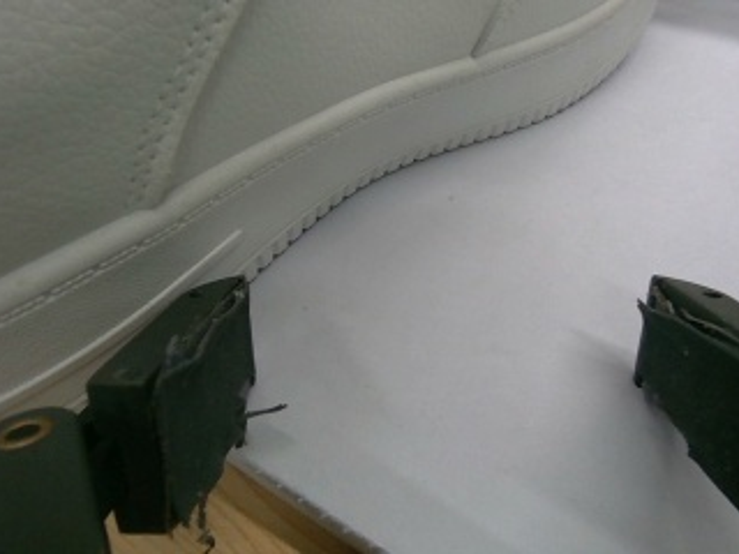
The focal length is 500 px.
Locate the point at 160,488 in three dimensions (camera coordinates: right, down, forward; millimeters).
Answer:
(-25, 26, 63)

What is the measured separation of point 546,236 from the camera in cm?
12.5

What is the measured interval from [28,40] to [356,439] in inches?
3.11

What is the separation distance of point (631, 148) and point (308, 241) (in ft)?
0.325

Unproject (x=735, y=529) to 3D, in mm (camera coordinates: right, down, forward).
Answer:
(58, 40, 75)

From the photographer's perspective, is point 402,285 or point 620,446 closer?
point 620,446

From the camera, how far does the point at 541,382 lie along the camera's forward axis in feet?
0.333

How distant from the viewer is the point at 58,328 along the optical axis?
0.086m

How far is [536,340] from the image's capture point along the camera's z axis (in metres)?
0.107

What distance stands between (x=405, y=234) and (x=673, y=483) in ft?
0.257

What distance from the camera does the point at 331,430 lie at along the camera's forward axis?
9.8 centimetres

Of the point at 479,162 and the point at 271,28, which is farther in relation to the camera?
the point at 479,162

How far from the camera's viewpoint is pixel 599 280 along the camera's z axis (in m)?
0.116

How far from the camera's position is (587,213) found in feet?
0.425

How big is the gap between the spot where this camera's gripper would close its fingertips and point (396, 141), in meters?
0.046

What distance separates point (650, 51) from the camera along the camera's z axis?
17.6 centimetres

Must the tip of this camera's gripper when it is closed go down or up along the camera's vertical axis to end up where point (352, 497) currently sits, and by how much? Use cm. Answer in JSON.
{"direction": "down", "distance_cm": 3.2}

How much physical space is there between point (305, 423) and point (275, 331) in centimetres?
2.3

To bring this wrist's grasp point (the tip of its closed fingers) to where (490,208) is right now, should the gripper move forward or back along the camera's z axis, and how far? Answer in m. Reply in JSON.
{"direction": "forward", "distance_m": 0.021}

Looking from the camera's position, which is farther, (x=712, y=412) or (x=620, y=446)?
(x=620, y=446)

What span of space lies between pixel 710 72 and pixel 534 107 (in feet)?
0.247

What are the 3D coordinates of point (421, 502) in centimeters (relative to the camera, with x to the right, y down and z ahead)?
(0.9, 4.1, 8.9)

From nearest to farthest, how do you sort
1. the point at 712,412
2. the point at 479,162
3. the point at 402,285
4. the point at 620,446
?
the point at 712,412
the point at 620,446
the point at 402,285
the point at 479,162

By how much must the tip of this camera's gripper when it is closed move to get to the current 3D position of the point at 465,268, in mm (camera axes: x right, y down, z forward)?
(7, -10, 9)

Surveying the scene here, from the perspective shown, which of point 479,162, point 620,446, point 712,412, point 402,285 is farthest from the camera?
point 479,162

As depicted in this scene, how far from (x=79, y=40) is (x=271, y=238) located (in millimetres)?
59

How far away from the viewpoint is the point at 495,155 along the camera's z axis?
0.477 ft
